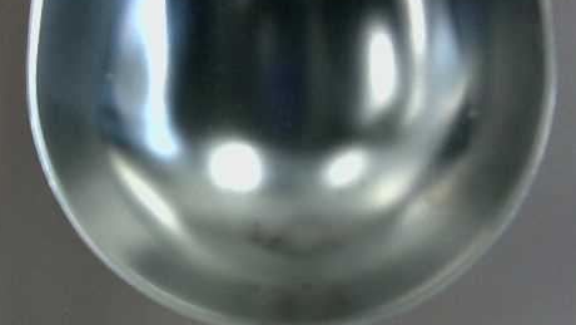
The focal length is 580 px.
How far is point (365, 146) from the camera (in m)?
0.159
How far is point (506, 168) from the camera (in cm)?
14.2
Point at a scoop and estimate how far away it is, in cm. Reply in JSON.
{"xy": [291, 64], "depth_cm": 15.3}
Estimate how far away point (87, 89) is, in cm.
15.2
